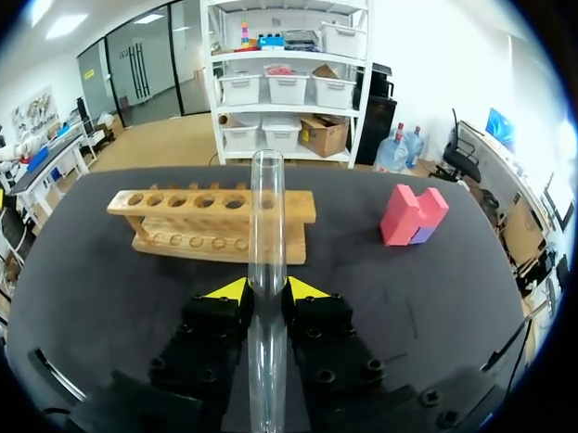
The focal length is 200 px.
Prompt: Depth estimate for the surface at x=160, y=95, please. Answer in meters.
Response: 2.39

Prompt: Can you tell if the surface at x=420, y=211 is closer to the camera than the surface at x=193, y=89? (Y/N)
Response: Y

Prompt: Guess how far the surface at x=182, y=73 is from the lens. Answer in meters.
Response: 2.19

